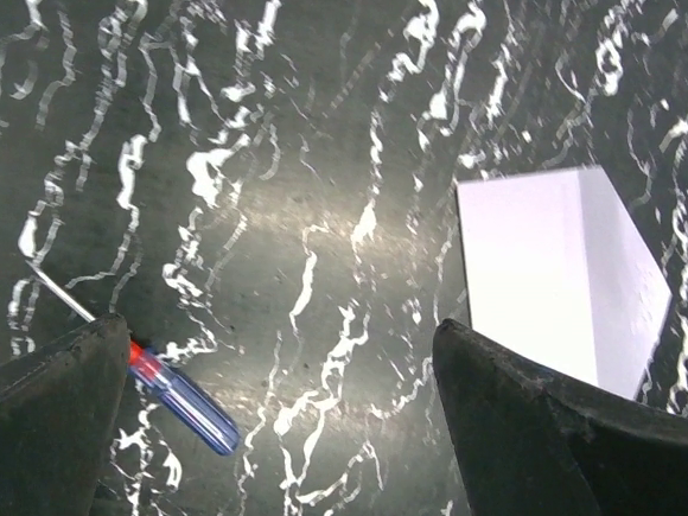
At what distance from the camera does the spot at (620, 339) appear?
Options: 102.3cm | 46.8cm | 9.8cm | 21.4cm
46.8cm
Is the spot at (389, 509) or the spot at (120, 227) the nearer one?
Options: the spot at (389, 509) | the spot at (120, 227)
the spot at (120, 227)
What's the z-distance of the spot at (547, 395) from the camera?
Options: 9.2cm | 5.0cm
9.2cm
